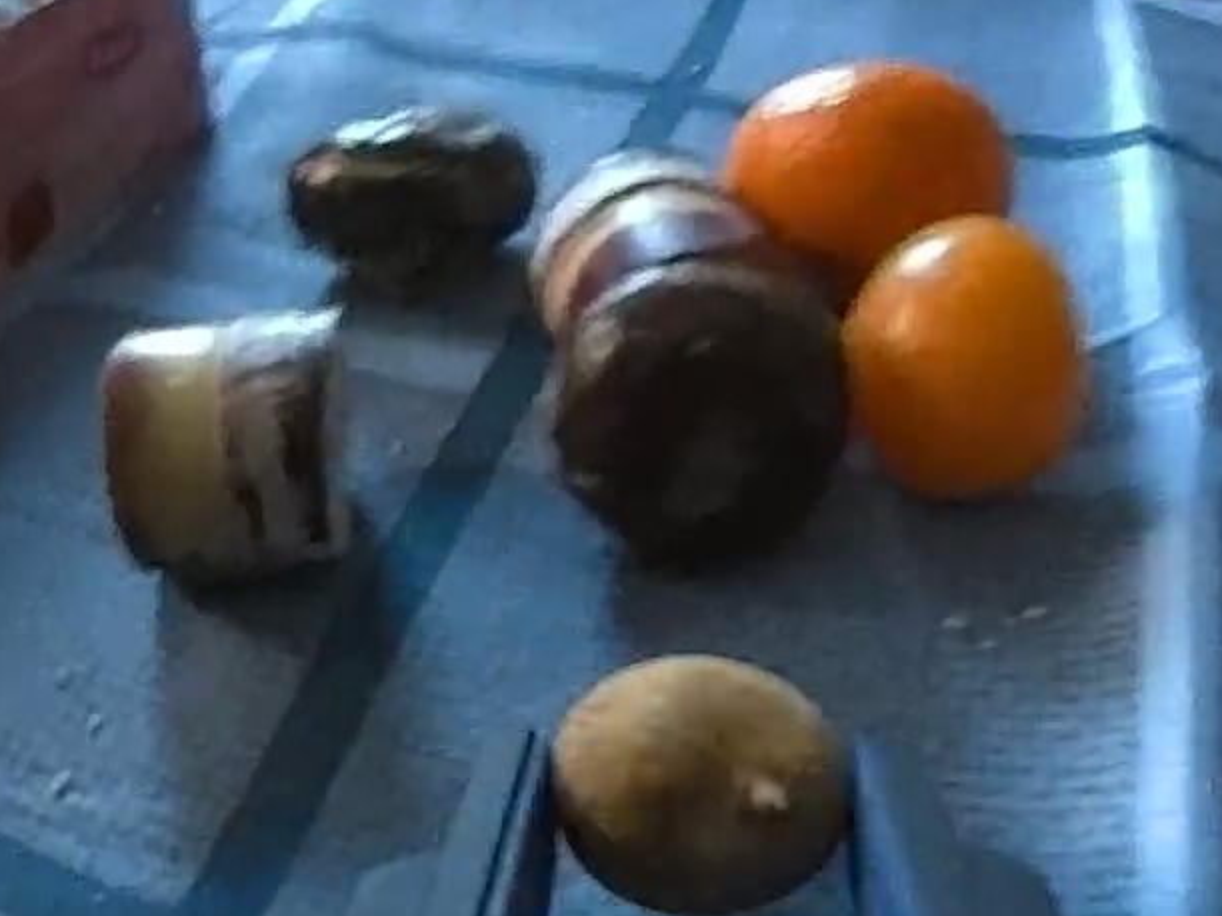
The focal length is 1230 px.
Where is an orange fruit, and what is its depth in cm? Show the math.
Location: (965, 333)
Endpoints: (928, 228), (998, 491)
Apparent span = √((998 - 928)² + (491 - 228)²) = 272 px
True span ≈ 3.8 cm
Distance from the camera = focal length · true span / apparent span = 1230 · 3.8 / 272 = 17.2 cm
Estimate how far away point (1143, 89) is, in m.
0.268
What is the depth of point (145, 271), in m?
0.213
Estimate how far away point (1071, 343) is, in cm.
16.2
